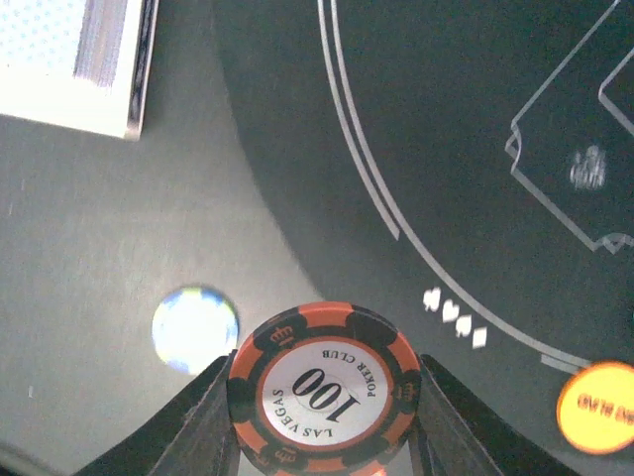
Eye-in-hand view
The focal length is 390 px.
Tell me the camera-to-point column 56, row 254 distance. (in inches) 6.8 inches
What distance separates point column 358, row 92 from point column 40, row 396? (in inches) 8.1 inches
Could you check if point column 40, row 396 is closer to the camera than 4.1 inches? no
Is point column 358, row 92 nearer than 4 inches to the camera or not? no
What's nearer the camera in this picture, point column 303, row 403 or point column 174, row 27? point column 303, row 403
